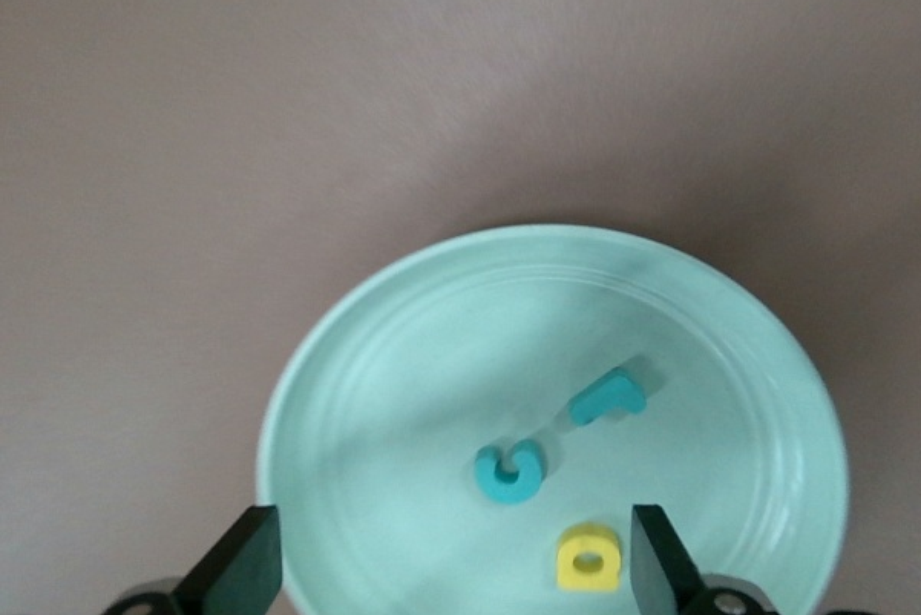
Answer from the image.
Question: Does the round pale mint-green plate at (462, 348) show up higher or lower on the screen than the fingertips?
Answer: Higher

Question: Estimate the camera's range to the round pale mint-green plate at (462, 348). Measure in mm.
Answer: 209

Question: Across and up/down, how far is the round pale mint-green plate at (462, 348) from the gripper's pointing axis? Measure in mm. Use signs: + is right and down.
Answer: -1, -39

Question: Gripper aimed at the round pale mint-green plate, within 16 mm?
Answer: No

